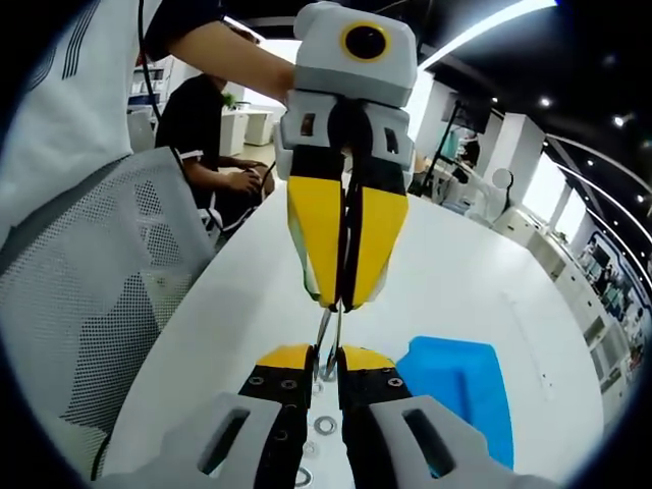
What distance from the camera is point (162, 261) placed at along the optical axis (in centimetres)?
21.2

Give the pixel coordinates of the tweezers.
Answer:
(323, 326)

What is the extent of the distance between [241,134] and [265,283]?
3.59 metres

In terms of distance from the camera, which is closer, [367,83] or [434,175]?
[367,83]

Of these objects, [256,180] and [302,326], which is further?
[256,180]

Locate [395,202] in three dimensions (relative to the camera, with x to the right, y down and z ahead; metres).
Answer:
(0.030, -0.021, 0.091)

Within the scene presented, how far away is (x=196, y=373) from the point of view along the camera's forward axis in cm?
14.4

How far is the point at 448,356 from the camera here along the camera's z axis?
187mm

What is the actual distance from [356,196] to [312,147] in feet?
0.10

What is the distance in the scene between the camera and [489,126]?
2.84 metres

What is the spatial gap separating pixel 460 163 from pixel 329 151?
2.07 meters

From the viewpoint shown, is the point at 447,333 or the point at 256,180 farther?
the point at 256,180

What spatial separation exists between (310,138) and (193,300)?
213 millimetres

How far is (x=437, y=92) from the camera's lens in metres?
2.86

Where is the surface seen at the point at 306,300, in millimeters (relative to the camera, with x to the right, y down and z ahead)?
(-26, 61, 253)

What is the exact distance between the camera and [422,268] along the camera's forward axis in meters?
0.37

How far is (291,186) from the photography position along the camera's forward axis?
85 millimetres

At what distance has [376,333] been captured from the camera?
236mm
